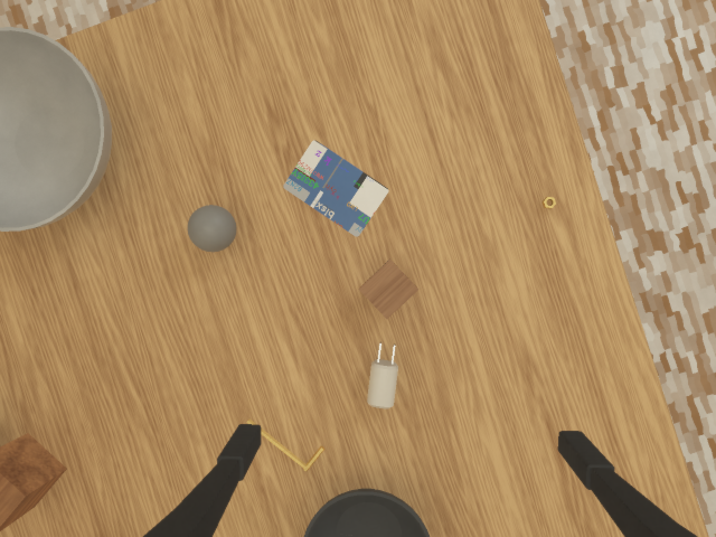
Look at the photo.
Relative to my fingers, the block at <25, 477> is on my left.
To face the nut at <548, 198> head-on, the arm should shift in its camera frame up.
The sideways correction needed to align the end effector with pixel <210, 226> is 15.4 centimetres to the left.
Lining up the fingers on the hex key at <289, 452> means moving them 9.3 centimetres to the left and 15.6 centimetres down.
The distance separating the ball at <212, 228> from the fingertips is 30.4 centimetres.
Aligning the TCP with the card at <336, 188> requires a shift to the left.
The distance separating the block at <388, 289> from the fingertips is 25.6 centimetres.
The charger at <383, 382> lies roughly 26.7 centimetres from the fingertips.
